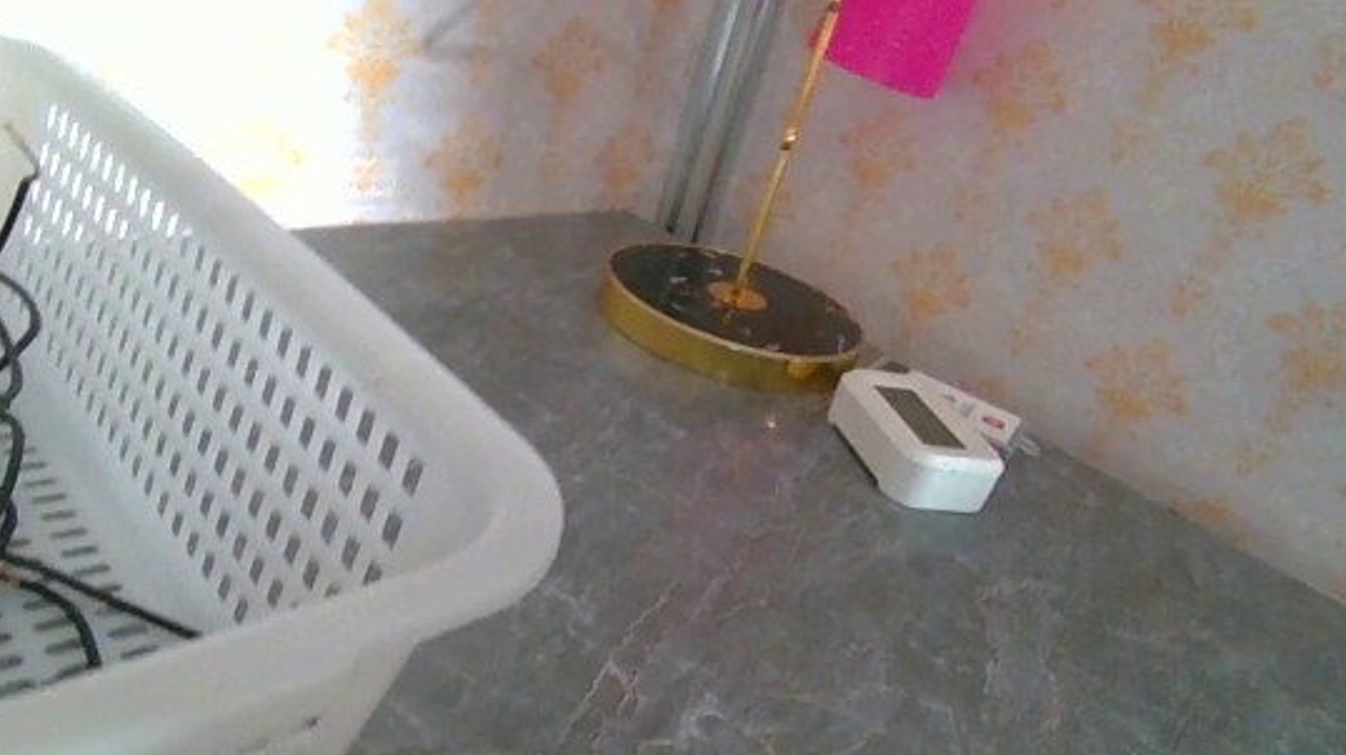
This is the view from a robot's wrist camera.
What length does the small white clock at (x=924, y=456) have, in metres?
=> 0.093 metres.
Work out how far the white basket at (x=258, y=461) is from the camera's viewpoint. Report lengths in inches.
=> 10.0 inches.
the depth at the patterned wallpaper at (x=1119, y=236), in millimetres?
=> 555 millimetres.
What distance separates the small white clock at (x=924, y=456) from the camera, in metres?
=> 0.437 metres.
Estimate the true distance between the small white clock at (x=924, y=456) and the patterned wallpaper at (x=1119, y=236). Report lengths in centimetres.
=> 23.5 centimetres.
